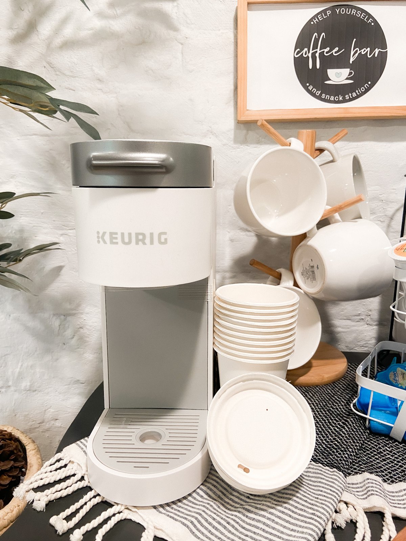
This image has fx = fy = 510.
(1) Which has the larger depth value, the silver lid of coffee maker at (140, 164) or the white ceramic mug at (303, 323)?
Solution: The white ceramic mug.
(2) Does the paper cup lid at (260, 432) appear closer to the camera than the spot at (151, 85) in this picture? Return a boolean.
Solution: True
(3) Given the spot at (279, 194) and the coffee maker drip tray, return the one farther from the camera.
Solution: The spot at (279, 194).
